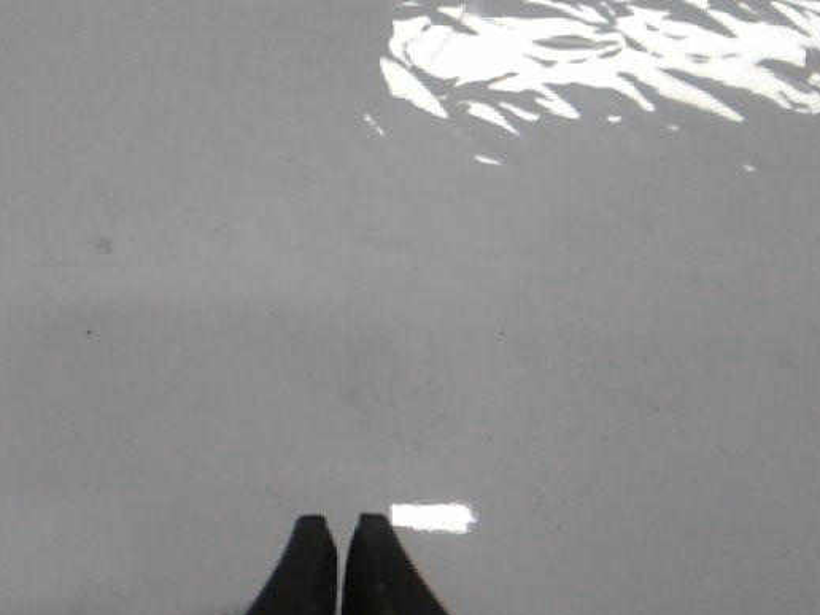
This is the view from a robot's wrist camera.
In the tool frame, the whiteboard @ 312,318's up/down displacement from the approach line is 2.2 cm up.
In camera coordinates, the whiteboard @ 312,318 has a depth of 15.8 cm.
